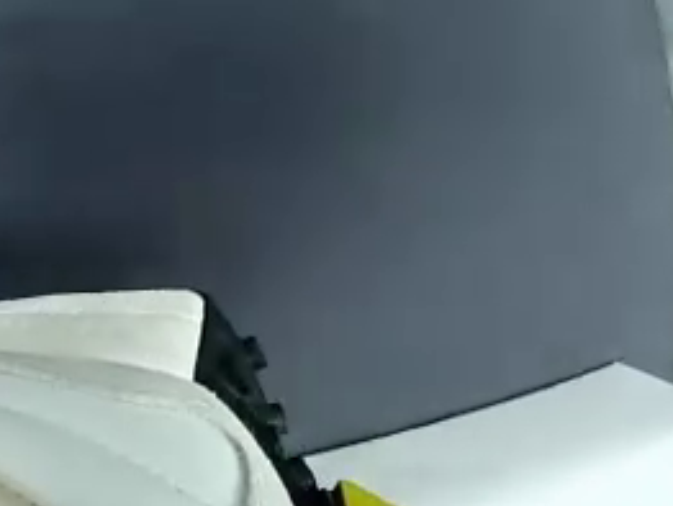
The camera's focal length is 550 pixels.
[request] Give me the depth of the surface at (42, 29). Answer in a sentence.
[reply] The photo places the surface at (42, 29) at a depth of 307 millimetres.
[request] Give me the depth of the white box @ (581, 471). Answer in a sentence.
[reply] The photo places the white box @ (581, 471) at a depth of 287 millimetres.
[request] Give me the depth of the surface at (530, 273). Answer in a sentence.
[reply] The photo places the surface at (530, 273) at a depth of 408 millimetres.
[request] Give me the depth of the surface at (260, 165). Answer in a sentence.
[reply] The photo places the surface at (260, 165) at a depth of 352 millimetres.
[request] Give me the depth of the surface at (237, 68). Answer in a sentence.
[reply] The photo places the surface at (237, 68) at a depth of 342 millimetres.
